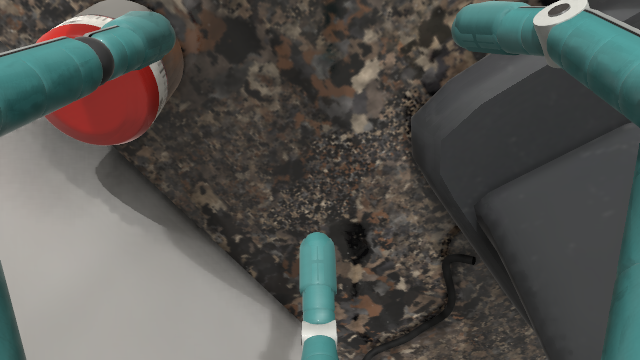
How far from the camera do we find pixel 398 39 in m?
0.27

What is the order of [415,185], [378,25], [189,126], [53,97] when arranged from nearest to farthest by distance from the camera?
[53,97] < [378,25] < [189,126] < [415,185]

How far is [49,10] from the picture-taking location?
0.872 ft

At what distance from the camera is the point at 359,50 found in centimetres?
27.4

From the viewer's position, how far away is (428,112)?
27.0 centimetres

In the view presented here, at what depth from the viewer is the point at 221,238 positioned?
353mm

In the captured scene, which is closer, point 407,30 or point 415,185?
point 407,30

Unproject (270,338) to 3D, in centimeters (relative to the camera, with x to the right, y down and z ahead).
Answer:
(-3.7, 11.8, 35.8)

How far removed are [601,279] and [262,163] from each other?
20.0 cm

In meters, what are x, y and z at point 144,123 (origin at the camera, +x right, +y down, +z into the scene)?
(-0.087, -0.028, 0.238)

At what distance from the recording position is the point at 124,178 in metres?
0.31

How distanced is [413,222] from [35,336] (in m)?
0.23

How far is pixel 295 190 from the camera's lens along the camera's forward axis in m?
0.33

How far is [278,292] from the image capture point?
0.38 metres

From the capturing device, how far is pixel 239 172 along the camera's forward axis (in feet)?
1.05

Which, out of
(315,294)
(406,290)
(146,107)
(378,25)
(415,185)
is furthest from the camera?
(406,290)

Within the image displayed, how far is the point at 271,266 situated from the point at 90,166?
0.483ft

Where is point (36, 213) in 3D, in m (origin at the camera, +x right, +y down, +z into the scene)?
(-0.143, 0.017, 0.243)

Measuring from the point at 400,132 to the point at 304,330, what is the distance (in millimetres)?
160

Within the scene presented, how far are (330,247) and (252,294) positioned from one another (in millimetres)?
183

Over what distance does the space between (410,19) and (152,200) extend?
0.20 metres

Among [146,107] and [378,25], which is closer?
[146,107]

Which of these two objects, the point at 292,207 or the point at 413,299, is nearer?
the point at 292,207
